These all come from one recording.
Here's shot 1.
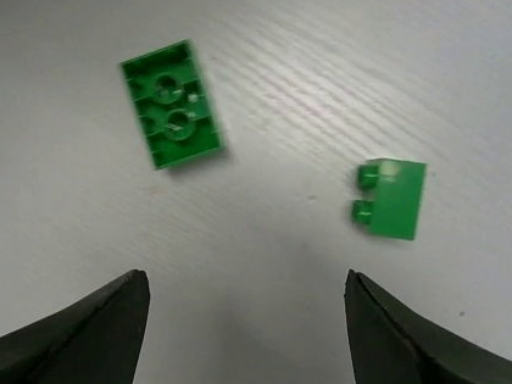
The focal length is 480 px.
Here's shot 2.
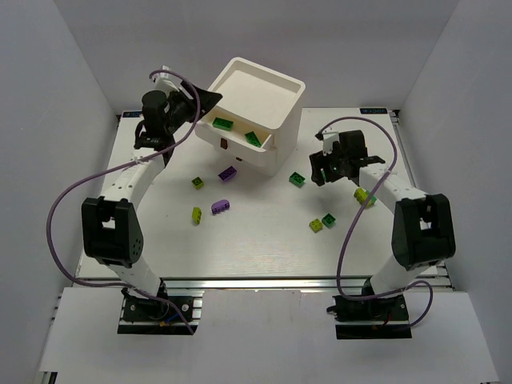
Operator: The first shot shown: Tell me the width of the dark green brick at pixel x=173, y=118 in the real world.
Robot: 31 mm.
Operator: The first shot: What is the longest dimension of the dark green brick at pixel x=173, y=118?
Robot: 47 mm.
